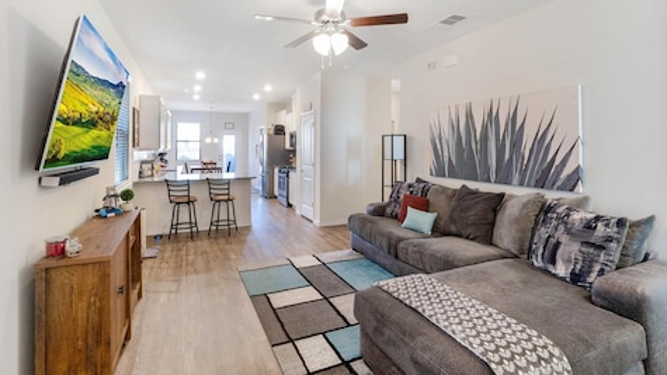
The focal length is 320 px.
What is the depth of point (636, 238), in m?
2.287
